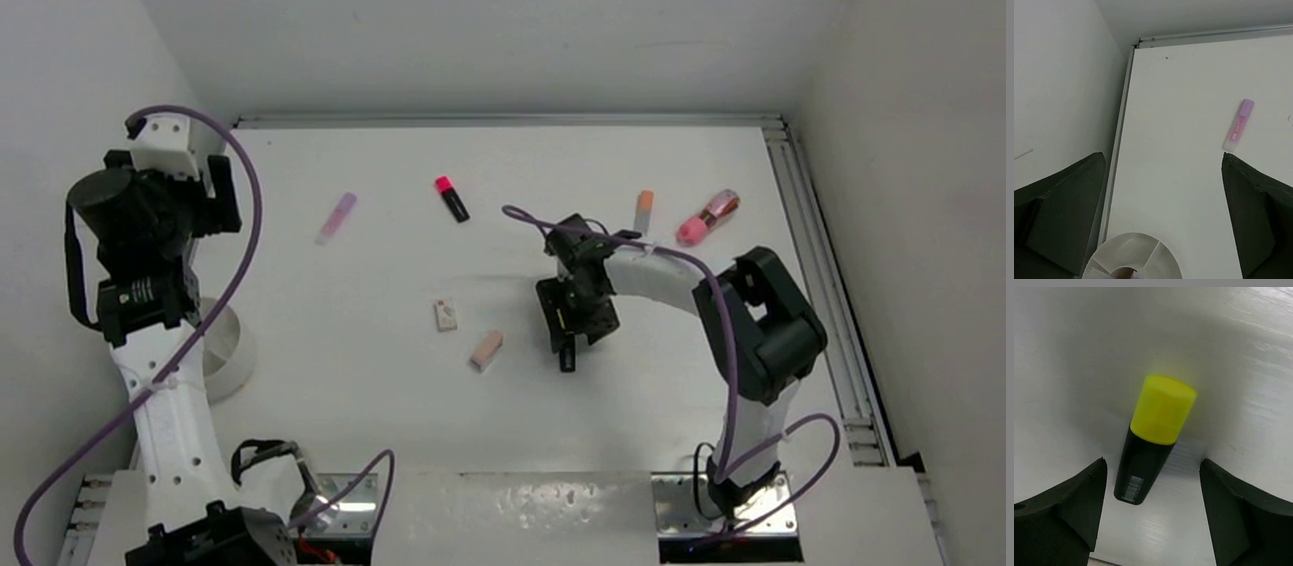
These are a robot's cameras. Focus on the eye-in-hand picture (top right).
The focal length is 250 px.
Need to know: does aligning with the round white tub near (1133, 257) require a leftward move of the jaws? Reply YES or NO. YES
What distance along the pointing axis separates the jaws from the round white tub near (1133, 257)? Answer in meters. 0.013 m
